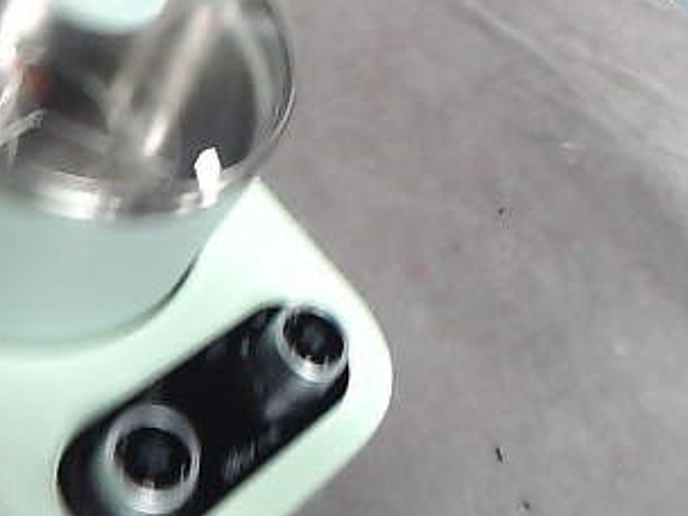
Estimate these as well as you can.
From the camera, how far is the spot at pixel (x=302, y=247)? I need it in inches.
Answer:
About 17.6 in.
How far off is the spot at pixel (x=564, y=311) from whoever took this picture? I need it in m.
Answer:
About 0.594 m.
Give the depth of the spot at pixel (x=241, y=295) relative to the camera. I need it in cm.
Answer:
About 41.6 cm.
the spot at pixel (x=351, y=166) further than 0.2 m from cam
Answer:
Yes.
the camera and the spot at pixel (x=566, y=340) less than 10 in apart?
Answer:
No.
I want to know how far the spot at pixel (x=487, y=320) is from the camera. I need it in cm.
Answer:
About 56.1 cm.
